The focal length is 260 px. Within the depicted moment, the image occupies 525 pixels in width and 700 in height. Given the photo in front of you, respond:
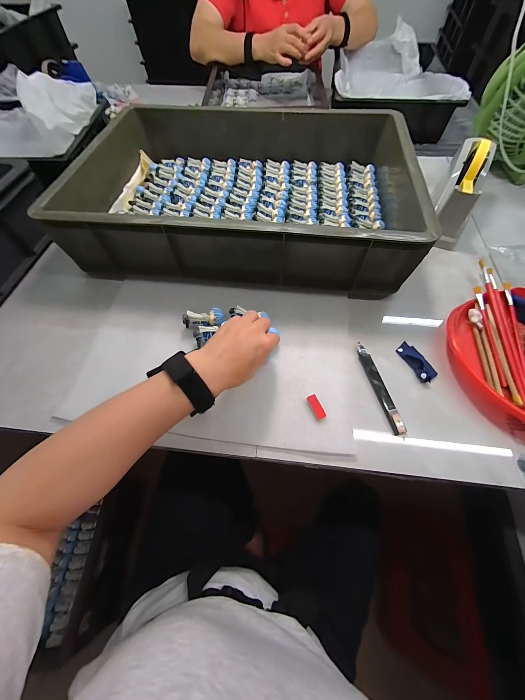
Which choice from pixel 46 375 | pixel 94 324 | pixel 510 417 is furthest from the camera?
pixel 94 324

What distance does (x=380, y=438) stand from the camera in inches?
13.44

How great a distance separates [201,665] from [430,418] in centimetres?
34.9

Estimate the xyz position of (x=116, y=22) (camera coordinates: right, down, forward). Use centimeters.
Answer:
(-81.6, -182.7, 146.7)

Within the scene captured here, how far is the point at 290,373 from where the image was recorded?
15.23 inches

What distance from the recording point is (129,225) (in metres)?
0.39

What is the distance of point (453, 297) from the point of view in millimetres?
454

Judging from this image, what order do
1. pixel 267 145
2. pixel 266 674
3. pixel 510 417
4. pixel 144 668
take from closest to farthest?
pixel 144 668 < pixel 266 674 < pixel 510 417 < pixel 267 145

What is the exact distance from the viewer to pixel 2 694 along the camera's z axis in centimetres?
14.5

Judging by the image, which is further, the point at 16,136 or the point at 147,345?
the point at 16,136

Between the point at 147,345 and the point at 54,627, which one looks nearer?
the point at 147,345

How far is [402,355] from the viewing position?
1.306 ft

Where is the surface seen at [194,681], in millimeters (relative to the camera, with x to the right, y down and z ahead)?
(-44, 217, 172)

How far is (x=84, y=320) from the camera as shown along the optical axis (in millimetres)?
454

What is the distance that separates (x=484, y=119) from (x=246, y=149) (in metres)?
0.52

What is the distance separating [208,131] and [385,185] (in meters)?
0.43

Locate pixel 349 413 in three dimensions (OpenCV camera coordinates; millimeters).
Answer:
(115, 85, 350)

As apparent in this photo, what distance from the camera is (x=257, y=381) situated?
385 millimetres

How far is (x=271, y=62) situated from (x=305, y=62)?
95 mm

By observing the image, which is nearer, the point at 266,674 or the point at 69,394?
the point at 266,674

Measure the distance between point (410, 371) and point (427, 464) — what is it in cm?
12.6

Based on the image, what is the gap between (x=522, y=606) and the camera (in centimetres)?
37.2

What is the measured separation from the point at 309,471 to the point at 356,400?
409 mm
